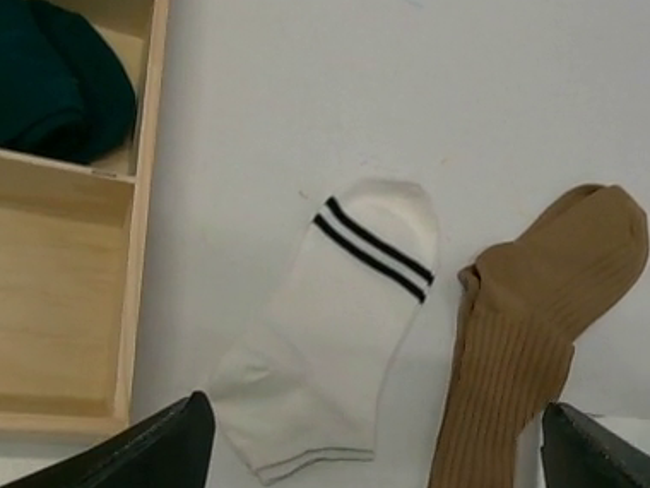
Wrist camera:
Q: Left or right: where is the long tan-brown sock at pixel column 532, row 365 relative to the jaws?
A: It's right for the long tan-brown sock at pixel column 532, row 365.
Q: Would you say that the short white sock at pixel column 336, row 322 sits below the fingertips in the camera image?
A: No.
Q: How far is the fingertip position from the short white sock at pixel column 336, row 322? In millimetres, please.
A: 229 millimetres away.
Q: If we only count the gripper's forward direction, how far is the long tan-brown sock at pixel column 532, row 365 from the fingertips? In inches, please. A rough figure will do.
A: That'd be 7 inches.
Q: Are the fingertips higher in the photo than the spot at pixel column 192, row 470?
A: Yes.
